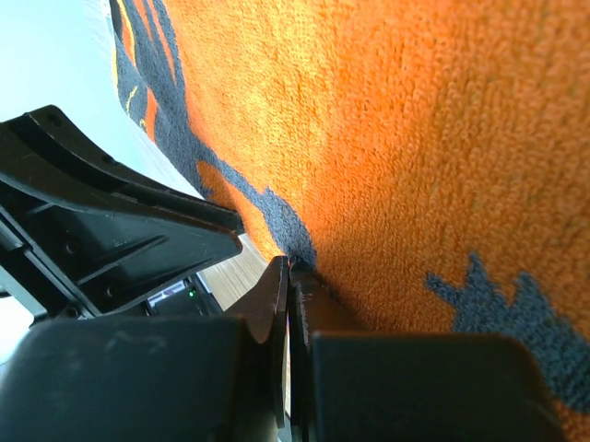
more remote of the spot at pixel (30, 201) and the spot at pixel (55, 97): The spot at pixel (55, 97)
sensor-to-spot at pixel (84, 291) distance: 6.8 inches
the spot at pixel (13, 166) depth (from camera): 5.9 inches
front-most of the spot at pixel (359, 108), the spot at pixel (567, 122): The spot at pixel (567, 122)
